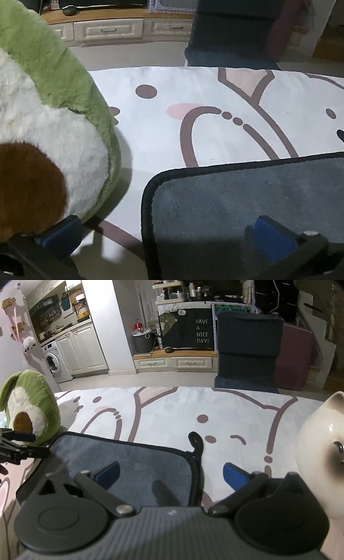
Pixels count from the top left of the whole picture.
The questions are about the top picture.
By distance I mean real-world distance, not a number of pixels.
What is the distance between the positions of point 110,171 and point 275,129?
201 millimetres

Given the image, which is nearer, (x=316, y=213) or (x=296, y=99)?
(x=316, y=213)

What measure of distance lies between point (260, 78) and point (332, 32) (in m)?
2.78

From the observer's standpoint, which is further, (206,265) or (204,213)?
(204,213)

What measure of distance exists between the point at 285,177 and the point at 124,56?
1.65m

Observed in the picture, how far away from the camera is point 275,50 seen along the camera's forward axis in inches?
73.93

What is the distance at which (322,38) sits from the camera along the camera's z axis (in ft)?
7.00

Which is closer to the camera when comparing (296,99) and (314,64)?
(296,99)

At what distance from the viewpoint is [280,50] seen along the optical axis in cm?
188.5

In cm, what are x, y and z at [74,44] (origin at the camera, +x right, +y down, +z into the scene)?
(-69.8, -69.9, 171.0)

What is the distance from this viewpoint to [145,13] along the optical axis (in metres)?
1.70

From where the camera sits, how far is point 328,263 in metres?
0.08

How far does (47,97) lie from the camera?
0.13 meters

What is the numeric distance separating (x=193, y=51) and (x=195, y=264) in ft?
3.14

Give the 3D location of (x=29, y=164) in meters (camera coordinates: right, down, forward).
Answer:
(-0.075, 0.012, 0.123)

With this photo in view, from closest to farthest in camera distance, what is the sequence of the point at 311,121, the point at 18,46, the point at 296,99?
the point at 18,46 < the point at 311,121 < the point at 296,99

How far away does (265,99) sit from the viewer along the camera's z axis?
32.3 centimetres

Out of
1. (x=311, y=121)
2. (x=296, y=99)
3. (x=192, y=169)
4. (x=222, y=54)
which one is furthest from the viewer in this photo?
(x=222, y=54)

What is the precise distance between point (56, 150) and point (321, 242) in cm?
13.6

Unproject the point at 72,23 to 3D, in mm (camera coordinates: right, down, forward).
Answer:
(-681, -811, 1584)

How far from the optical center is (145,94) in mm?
293

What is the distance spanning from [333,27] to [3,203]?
3247mm

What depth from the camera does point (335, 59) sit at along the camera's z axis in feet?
7.56
